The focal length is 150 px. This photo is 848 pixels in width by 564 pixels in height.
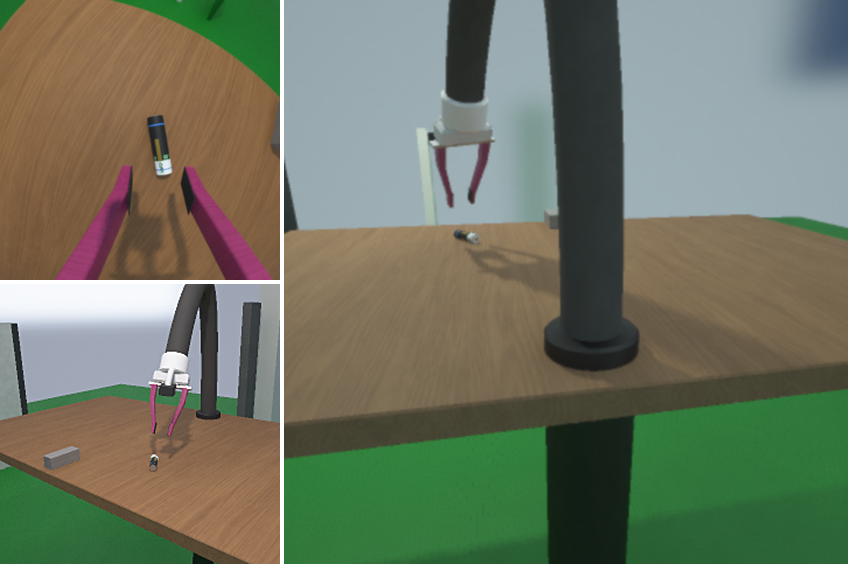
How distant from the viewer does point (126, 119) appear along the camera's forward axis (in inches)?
7.00

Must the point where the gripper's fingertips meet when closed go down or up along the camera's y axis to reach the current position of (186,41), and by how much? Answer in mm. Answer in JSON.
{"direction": "up", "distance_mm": 168}

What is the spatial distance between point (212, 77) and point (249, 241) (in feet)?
0.983

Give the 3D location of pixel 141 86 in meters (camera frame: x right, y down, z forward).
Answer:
(0.002, -0.066, 0.180)

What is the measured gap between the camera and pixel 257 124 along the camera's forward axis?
0.191m

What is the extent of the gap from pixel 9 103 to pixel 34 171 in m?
0.111

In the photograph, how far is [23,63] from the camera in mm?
168

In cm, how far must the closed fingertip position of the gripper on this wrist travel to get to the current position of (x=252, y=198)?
20.3

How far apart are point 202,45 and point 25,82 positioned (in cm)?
26.9

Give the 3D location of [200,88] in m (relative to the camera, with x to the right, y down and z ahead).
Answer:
(0.080, -0.069, 0.185)

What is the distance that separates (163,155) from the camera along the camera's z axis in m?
0.162

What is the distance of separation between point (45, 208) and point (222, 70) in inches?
12.76

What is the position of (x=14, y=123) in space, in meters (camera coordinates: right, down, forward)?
(-0.181, -0.023, 0.167)

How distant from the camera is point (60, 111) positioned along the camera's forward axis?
0.172 m

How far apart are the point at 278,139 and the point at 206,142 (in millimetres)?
138

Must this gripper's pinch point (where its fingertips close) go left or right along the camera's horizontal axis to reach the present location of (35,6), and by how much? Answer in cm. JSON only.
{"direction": "left", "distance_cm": 22.3}

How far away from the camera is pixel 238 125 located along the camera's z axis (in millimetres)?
188

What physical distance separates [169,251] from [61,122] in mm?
230

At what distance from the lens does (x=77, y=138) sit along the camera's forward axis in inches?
6.83

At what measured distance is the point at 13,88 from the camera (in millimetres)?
167

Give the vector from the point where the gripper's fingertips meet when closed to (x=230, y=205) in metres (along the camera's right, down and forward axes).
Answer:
(0.122, 0.074, 0.084)

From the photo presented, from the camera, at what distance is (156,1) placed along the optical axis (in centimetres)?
105.1
